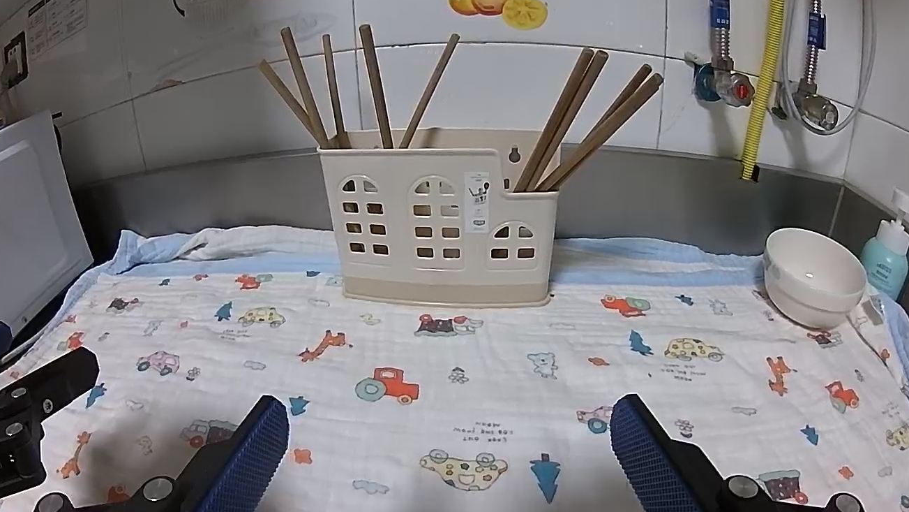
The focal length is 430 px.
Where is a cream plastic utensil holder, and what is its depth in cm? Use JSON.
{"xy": [430, 225], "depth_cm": 34.1}
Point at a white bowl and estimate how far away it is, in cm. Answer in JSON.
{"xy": [805, 257], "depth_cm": 35.1}
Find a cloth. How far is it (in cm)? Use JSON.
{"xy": [448, 462], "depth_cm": 24.2}
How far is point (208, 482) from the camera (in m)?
0.069
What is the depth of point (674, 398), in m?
0.269
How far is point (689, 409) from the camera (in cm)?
25.8
